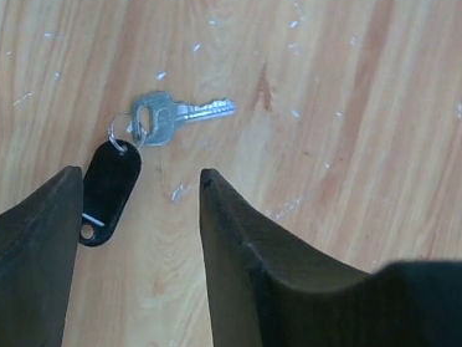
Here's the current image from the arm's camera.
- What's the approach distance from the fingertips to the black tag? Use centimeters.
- 3.4 cm.
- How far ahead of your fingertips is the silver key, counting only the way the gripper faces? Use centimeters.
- 6.4 cm.
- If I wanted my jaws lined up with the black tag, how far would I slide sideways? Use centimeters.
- Left: 1.5 cm.
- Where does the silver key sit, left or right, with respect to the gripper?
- Right.
